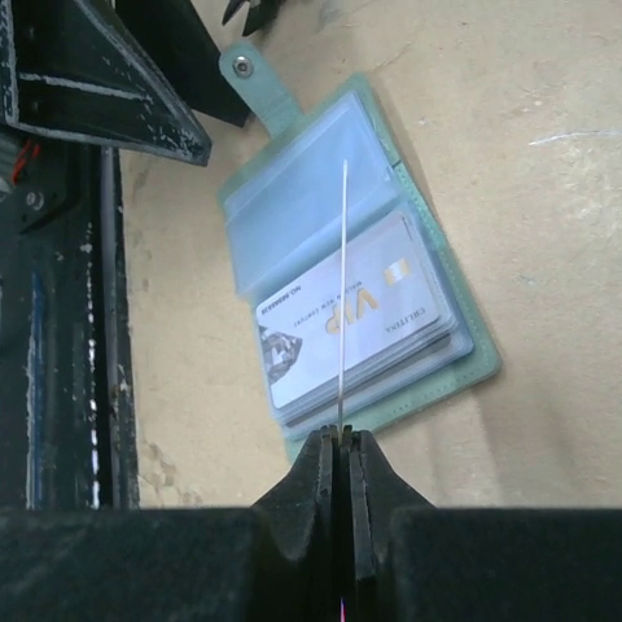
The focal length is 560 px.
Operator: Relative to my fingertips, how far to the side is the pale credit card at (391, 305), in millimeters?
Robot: Looks like 20 millimeters right.
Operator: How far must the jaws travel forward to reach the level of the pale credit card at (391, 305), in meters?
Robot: Still 0.086 meters.
